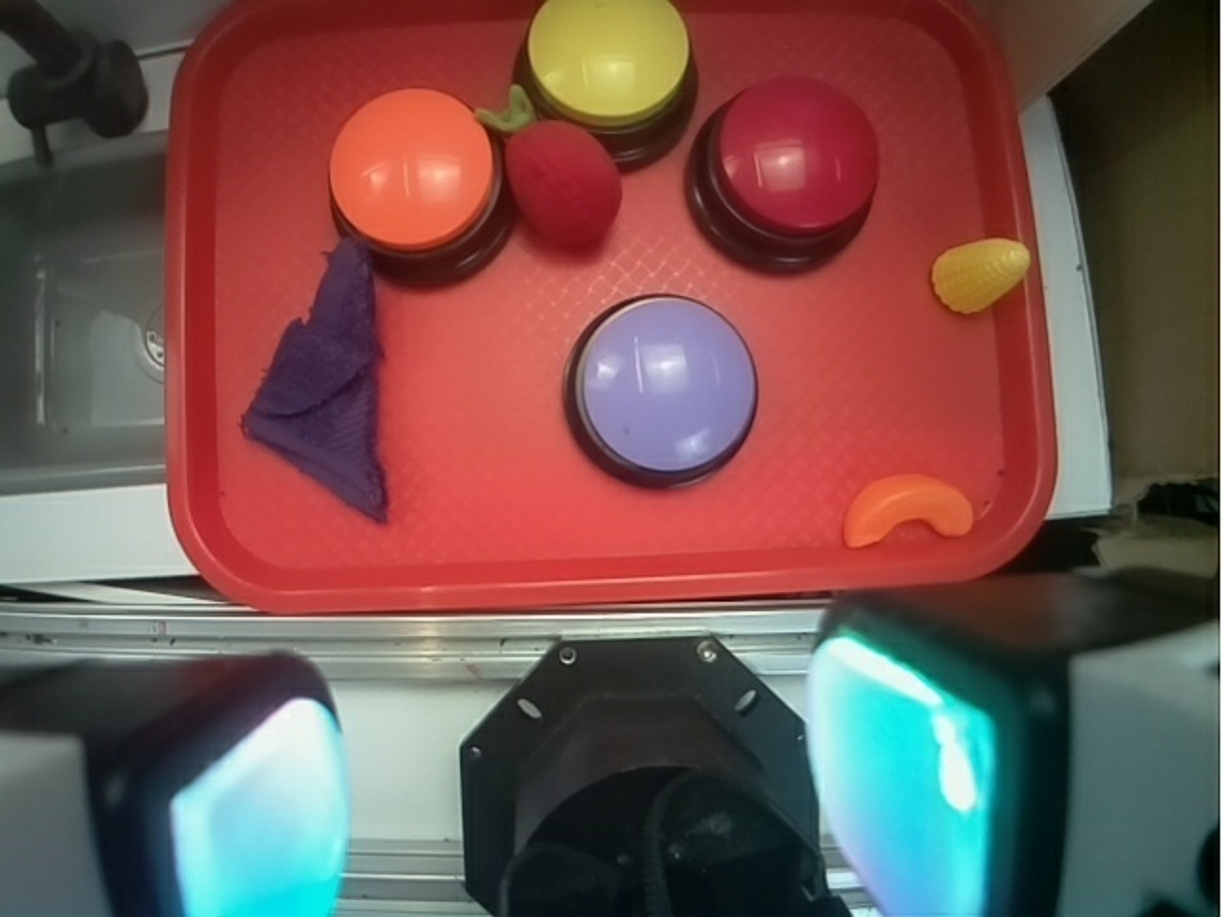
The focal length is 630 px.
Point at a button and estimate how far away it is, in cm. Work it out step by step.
Position in the image: (663, 379)
Edge pixels: (566, 390), (757, 390)
Size in the image = 757 - 566 = 191 px
Physical size ~ 8.0 cm
Distance from the camera = focal length * physical size / size in the image = 630 * 8.0 / 191 = 26.4 cm
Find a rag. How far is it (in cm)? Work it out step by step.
Position in the image: (331, 386)
Edge pixels: (260, 385), (377, 380)
Size in the image = sqrt((377 - 260)**2 + (385 - 380)**2) = 117 px
Physical size ~ 5.3 cm
Distance from the camera = focal length * physical size / size in the image = 630 * 5.3 / 117 = 28.5 cm
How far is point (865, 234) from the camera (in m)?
0.295
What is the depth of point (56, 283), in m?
0.293
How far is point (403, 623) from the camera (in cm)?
28.0
